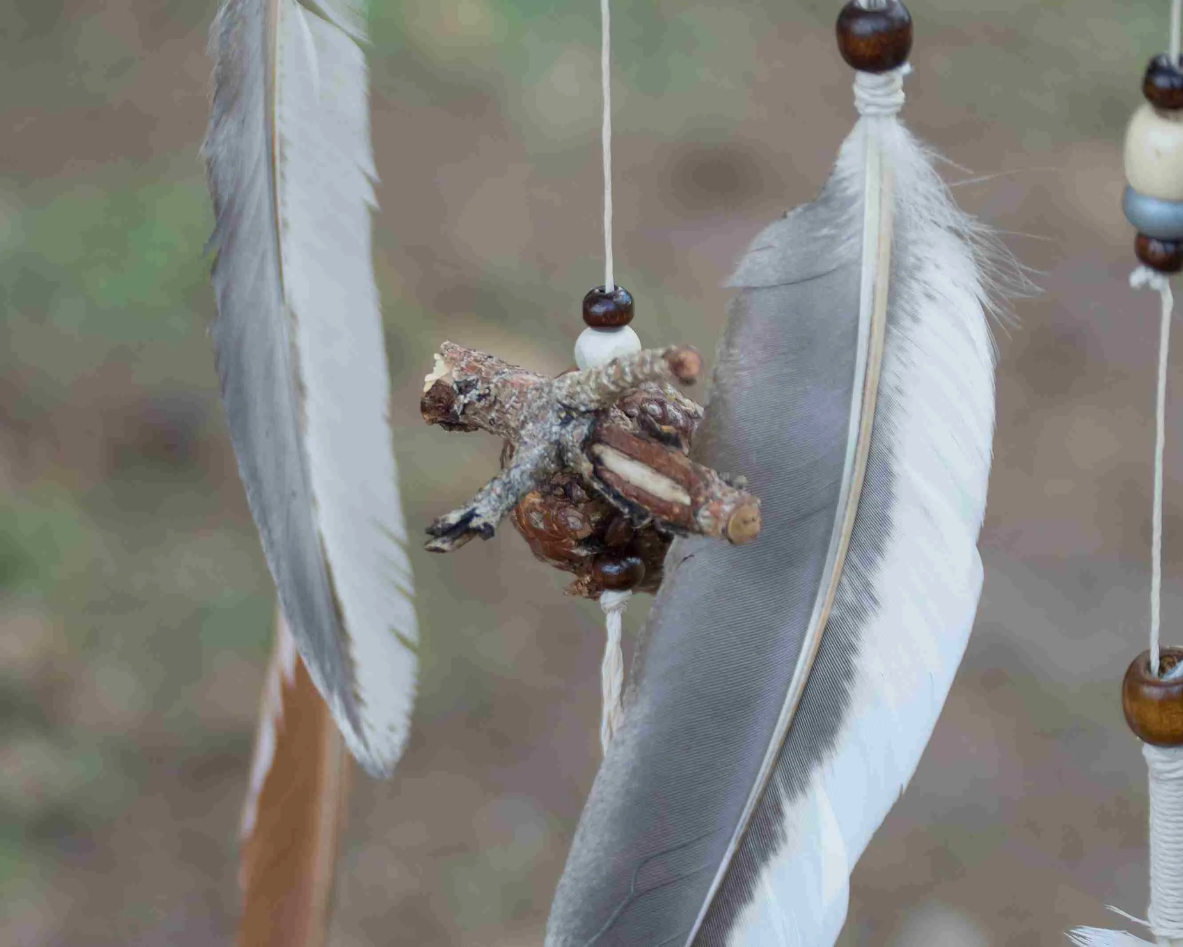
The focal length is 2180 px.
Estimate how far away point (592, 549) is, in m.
0.33
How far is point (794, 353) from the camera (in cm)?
30.2
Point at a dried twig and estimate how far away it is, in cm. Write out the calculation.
Location: (579, 444)
Endpoints: (420, 404), (758, 501)
Apparent size = √((758 - 420)² + (501 - 404)²) = 352 px
True size ≈ 5.0 cm
Distance = focal length × true size / apparent size = 2180 × 5.0 / 352 = 31.0 cm
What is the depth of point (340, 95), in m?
0.34
